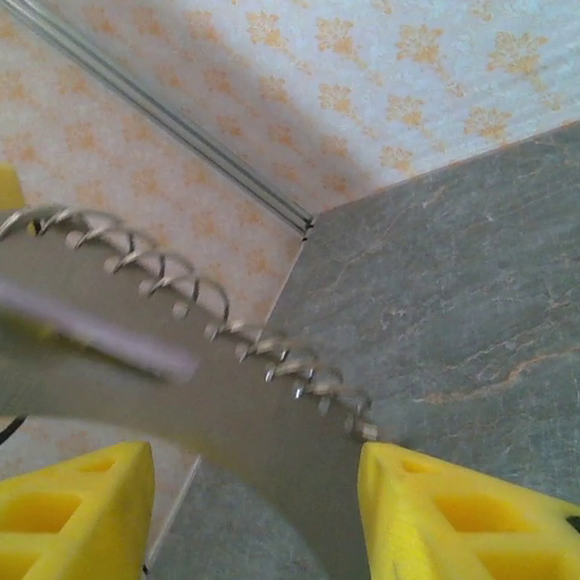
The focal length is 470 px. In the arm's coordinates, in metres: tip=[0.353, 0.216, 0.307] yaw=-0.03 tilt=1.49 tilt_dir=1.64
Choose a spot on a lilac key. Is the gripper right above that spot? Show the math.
Lilac key: at (70, 320)
Going straight down, the gripper lands: right of the picture
Gap right in the picture ≈ -0.009 m
Gap up in the picture ≈ 0.018 m
Picture right, in the arm's axes = (cos(yaw), sin(yaw)) = (cos(-0.03), sin(-0.03)) = (1.000, -0.030)
Picture up, in the arm's axes = (-sin(yaw), cos(yaw)) = (0.030, 1.000)
Move = gap right × picture right + gap up × picture up = -0.009 × (1.000, -0.030) + 0.018 × (0.030, 1.000) = (-0.008, 0.018) m
Goal = tip + move = (0.353, 0.216) + (-0.008, 0.018) = (0.345, 0.234) m
Length of the move = √((-0.008)² + 0.018²) = 0.01970 m
Lined up (within 0.02 m)? 0.01970 < 0.02, so yes
